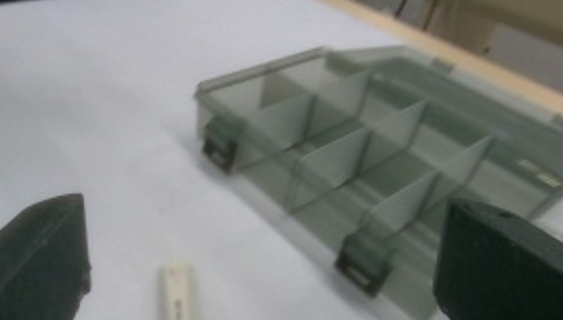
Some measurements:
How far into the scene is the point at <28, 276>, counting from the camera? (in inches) Approx. 2.5in
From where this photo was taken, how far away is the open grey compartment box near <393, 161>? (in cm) Approx. 28.7cm
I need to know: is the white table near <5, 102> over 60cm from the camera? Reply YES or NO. NO
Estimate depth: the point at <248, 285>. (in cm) Approx. 23.3cm
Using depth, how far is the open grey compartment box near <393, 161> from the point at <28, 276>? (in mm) Approx. 246mm
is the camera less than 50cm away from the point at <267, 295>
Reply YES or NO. YES
